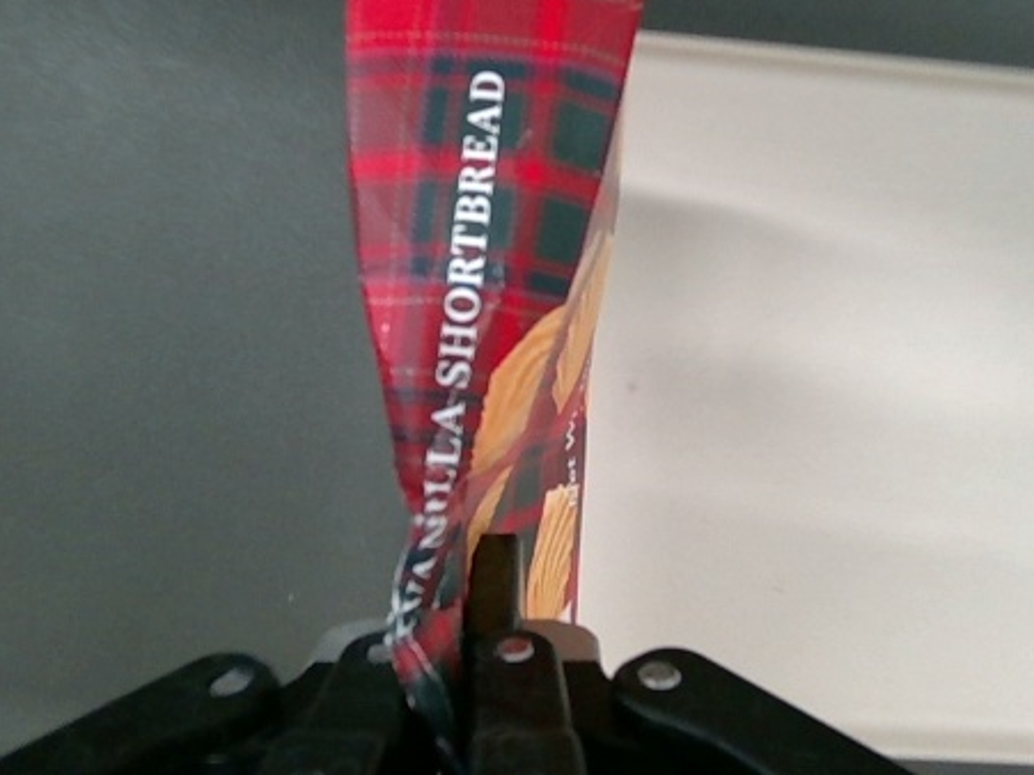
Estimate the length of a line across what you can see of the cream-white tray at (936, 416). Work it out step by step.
Real span: about 27.2 cm
Opposite edges: (913, 757), (950, 67)
Apparent span = sqrt((950 - 913)^2 + (757 - 67)^2) = 691 px
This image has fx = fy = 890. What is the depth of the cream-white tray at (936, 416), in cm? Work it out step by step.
Depth = focal length * real span / apparent span = 890 * 27.2 / 691 = 35.0 cm
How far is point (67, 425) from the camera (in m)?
0.327
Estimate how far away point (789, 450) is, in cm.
34.1
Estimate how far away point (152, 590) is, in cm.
33.4
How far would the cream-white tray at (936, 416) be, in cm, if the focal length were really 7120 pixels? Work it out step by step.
Depth = focal length * real span / apparent span = 7120 * 27.2 / 691 = 280.3 cm
